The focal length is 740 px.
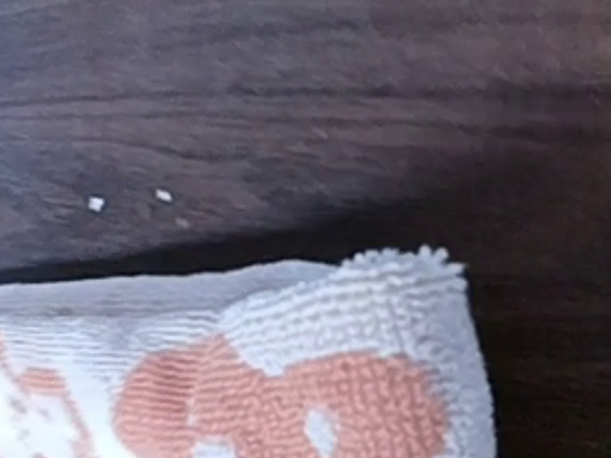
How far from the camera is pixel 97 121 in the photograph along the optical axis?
0.547 ft

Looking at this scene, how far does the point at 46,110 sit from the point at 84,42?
0.020m

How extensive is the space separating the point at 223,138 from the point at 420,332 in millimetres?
66

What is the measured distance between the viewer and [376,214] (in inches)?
5.05

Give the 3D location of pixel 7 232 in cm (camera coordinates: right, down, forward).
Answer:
(-7.9, 0.1, 18.6)

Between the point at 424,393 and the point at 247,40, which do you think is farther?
the point at 247,40

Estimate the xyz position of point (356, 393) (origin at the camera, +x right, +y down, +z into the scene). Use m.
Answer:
(0.007, 0.023, 0.102)

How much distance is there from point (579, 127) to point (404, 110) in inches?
1.20

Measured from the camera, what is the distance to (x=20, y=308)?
0.548 feet

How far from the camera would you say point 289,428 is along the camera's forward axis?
11.1cm

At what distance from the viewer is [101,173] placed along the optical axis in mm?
166

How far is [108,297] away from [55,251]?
3.0 centimetres

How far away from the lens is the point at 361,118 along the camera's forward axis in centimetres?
13.0

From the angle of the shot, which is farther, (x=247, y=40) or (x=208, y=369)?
(x=247, y=40)

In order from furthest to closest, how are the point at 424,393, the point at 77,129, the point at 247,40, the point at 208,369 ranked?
the point at 77,129, the point at 247,40, the point at 208,369, the point at 424,393

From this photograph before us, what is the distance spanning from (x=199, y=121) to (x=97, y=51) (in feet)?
0.126

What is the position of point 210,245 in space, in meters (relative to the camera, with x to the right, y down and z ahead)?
(-0.019, 0.003, 0.148)

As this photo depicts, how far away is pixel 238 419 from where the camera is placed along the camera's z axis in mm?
118

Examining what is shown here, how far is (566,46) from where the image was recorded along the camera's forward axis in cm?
11.0

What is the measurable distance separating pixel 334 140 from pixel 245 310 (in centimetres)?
3.5

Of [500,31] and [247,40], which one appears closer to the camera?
[500,31]

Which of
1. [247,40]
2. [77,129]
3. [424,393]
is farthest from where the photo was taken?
[77,129]

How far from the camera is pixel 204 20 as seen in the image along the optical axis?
0.490 ft
